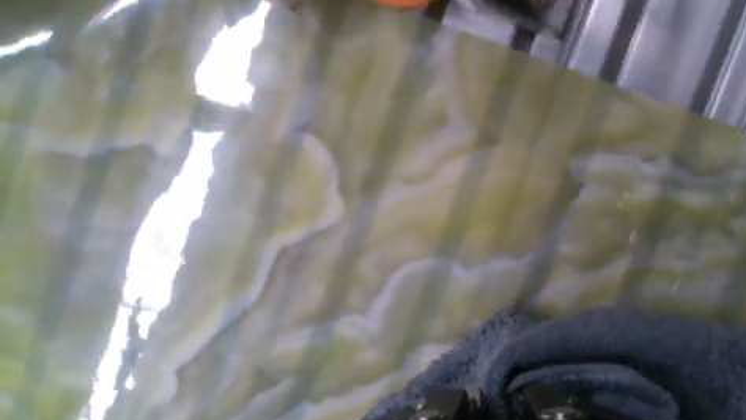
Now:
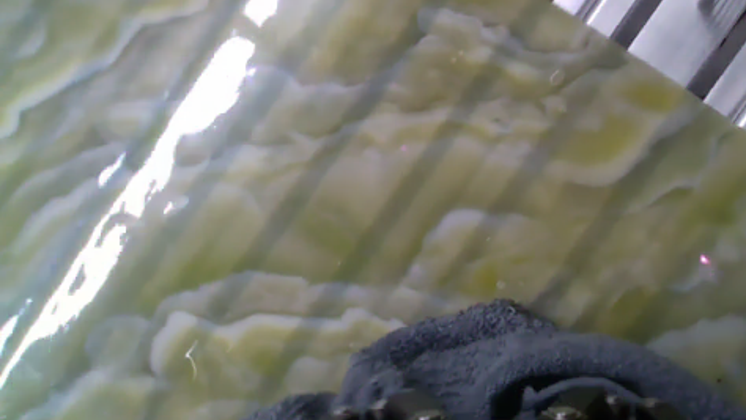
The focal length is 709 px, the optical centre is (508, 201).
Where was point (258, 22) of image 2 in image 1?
[402, 215]
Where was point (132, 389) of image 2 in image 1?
out of view
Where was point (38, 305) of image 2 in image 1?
out of view
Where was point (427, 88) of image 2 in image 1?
[601, 241]
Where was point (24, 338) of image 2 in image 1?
out of view
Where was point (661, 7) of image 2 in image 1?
out of view
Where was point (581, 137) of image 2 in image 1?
out of view
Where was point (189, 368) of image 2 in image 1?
out of view
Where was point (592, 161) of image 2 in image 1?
out of view
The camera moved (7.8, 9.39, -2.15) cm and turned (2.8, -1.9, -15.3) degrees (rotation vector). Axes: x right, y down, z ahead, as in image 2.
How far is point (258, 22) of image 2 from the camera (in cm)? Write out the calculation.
Same point in image 1: (402, 215)
Lens distortion: small
Corrected for the turn = (402, 215) rotated by (-2.8, 1.9, 15.3) degrees = (421, 224)
Disparity in y = 224 - 22 = 202 px
Pixels from centre = 224 - 201 = 23 px
Depth = (focal length * move down - pixels from centre * move ahead) / disparity = (709 * 9.39 - 23 * (-2.15)) / 202 = (6657.51 - (-49.45)) / 202 = 6706.96 / 202 = 33.2 cm
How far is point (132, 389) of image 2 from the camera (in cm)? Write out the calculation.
Same point in image 1: out of view, so can't triangulate
Estimated depth ≈ 33.0 cm
